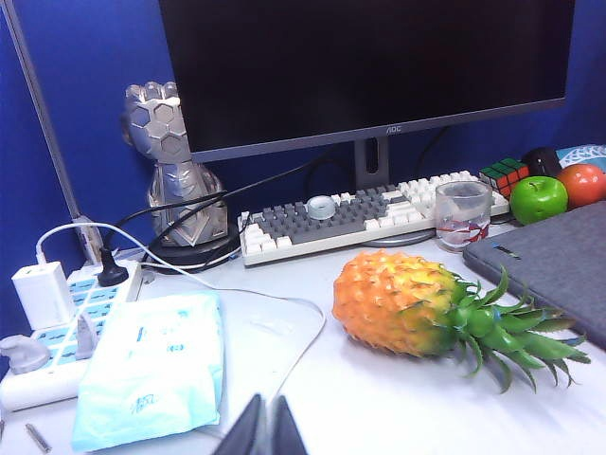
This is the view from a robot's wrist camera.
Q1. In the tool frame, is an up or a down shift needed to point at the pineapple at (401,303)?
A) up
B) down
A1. B

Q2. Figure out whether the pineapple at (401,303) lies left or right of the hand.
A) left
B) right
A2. B

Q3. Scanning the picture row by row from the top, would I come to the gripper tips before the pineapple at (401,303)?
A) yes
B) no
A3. B

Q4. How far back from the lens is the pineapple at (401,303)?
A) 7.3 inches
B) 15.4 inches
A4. B

